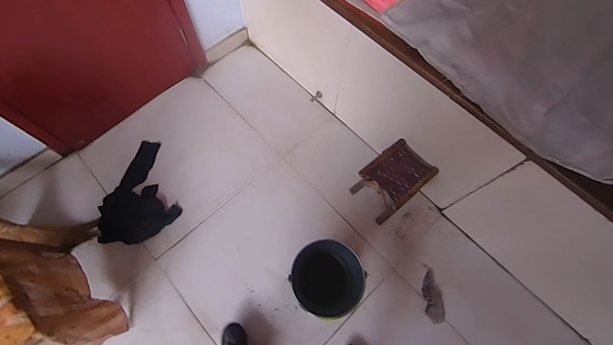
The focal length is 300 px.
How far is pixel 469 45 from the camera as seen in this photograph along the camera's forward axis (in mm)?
1019

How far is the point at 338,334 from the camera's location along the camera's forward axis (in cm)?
129.1

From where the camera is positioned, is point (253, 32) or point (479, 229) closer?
point (479, 229)

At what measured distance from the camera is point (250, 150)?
1601mm

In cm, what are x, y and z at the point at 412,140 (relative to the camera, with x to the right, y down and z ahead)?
(48.0, -14.7, 136.2)

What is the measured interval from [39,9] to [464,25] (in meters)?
1.551

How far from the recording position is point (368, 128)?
1.591 meters

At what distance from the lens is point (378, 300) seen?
136.9 centimetres

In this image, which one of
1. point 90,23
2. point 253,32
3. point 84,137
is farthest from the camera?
point 253,32

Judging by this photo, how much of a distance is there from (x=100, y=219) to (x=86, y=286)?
0.302 metres

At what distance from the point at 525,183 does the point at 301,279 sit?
0.868 metres

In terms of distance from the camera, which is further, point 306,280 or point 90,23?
point 90,23

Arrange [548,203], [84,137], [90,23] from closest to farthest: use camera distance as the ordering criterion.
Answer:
[548,203] → [90,23] → [84,137]

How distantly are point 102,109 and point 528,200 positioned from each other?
1.951 meters

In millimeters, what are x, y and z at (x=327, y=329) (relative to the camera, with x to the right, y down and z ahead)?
(92, 681, 1305)

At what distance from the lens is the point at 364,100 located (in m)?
1.459

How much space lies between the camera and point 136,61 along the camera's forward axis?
5.088 feet

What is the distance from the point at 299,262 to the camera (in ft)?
3.878

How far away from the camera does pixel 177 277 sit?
1.372 meters

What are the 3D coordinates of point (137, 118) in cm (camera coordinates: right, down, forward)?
(-93.5, -30.2, 166.8)

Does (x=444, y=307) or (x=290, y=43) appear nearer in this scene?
(x=444, y=307)

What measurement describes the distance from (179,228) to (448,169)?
4.166 ft

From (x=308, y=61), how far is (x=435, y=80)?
764mm
